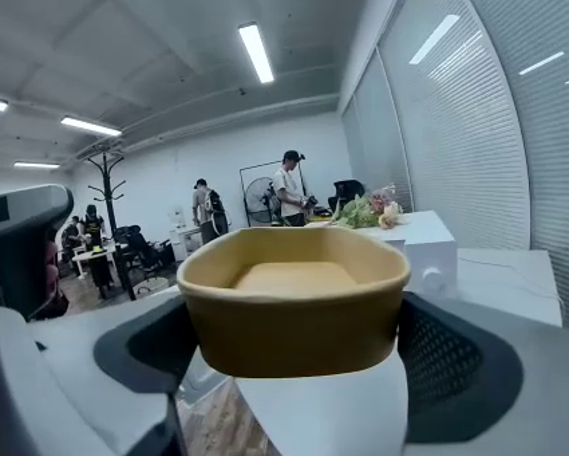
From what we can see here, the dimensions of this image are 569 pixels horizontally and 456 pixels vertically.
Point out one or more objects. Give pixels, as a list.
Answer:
- container (293, 298)

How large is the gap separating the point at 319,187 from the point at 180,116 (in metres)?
3.808

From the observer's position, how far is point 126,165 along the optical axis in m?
4.970

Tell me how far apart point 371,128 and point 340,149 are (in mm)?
1810

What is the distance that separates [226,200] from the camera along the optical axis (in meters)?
4.791

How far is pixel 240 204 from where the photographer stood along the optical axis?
15.653ft

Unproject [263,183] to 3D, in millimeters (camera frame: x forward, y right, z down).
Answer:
(4355, -477, -979)

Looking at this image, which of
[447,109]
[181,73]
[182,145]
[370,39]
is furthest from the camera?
[182,145]

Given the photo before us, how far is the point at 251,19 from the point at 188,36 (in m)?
1.113

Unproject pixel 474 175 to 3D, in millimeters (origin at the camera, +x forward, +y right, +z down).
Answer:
(911, 1150, -286)

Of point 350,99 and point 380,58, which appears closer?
point 380,58

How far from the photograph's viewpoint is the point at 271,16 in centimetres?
216.0

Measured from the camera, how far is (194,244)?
16.980ft

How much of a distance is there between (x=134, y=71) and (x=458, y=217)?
17.987ft

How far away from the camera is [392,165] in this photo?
2093 millimetres

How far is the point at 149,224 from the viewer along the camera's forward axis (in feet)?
17.197

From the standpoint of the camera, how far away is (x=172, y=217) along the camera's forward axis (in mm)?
5102

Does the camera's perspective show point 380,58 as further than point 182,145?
No
